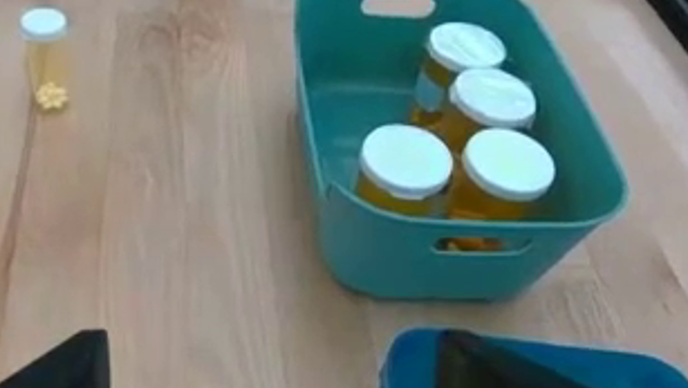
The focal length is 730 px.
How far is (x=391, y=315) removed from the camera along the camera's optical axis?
390mm

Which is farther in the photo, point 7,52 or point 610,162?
point 7,52

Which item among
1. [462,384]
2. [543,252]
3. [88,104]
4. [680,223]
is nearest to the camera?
[462,384]

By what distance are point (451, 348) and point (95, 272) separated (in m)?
0.30

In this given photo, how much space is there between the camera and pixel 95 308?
0.35 metres

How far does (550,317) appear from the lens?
0.41 meters

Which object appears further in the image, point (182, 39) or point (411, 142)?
point (182, 39)

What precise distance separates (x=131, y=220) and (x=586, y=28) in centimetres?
41.1

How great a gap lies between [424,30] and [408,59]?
22 millimetres

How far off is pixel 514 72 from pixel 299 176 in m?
0.14

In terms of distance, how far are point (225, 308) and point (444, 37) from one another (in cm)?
21.0

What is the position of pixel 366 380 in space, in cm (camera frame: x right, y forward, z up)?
(1.0, 36.0, -9.1)

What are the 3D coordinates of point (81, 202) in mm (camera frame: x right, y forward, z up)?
(-150, 395, -5)

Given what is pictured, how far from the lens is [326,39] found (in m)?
0.48

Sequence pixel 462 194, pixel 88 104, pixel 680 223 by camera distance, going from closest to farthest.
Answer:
pixel 462 194
pixel 88 104
pixel 680 223

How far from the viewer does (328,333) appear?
0.37 m

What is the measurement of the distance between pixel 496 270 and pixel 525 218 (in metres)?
0.03

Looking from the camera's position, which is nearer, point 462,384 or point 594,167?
point 462,384

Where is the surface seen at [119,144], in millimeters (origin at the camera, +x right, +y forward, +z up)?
(-138, 432, 31)

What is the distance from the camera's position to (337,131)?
0.48 m

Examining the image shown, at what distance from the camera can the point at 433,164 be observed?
374mm

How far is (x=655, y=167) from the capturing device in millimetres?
521

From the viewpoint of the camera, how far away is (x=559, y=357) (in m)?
0.32
